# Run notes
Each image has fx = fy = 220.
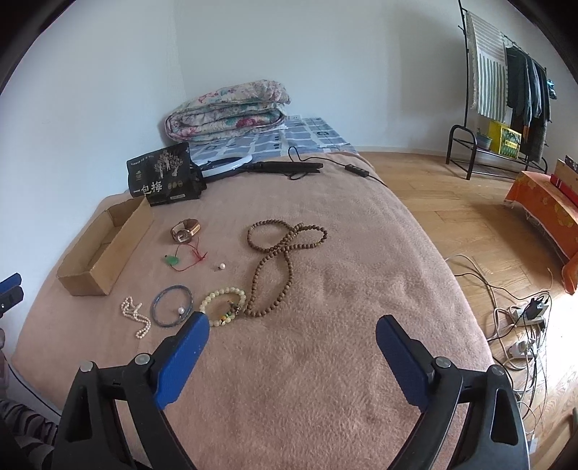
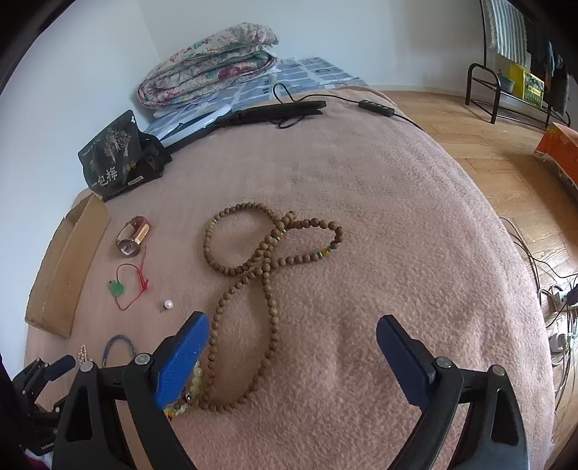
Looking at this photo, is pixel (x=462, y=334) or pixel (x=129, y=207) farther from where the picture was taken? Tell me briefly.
Looks like pixel (x=129, y=207).
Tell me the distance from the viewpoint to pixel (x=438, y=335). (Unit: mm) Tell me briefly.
Its depth is about 119 millimeters.
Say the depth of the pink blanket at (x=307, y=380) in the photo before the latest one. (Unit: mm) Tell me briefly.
194 millimeters.
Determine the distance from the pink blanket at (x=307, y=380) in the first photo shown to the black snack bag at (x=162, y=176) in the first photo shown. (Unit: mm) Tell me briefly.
They're about 578 millimeters apart.
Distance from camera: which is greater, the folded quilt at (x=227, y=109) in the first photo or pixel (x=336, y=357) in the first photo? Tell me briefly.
The folded quilt at (x=227, y=109) in the first photo is the more distant one.
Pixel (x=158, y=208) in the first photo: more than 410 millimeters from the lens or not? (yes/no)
yes
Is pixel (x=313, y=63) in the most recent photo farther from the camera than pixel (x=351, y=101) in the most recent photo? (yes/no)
yes
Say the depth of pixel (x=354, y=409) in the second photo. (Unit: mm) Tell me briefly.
Close to 108 millimeters.
